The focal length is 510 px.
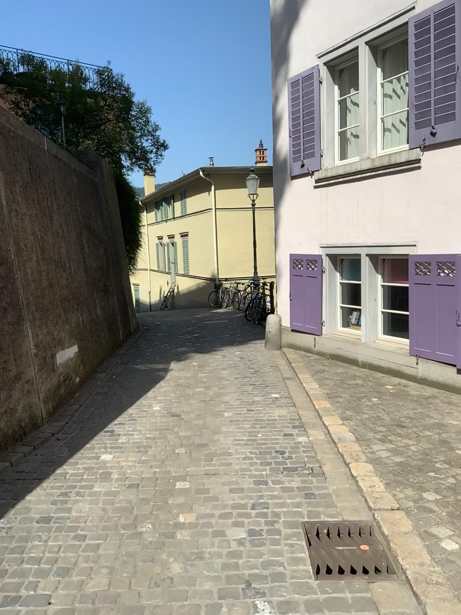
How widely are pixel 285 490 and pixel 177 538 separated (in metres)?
0.82

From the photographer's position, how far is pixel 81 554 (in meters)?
2.49

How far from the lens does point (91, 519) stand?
2.86m

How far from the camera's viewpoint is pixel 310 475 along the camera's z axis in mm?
3371

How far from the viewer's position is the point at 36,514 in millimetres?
2936

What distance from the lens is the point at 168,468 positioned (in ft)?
11.6

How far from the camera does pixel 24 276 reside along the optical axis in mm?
4488

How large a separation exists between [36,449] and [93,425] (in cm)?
67

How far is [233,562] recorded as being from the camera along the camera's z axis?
2.40m

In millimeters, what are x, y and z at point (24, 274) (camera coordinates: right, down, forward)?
(-1812, -278, 4492)

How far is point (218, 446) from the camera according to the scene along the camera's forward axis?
3.94 meters

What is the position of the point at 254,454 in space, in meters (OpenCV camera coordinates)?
(0.17, 1.09, 3.77)

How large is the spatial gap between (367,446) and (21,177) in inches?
151

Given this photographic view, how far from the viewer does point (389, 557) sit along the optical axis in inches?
94.1

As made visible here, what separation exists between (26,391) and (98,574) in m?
2.22

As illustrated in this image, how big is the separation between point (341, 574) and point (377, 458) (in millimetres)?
1303

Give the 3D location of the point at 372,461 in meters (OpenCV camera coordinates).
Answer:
(0.95, 1.05, 3.46)
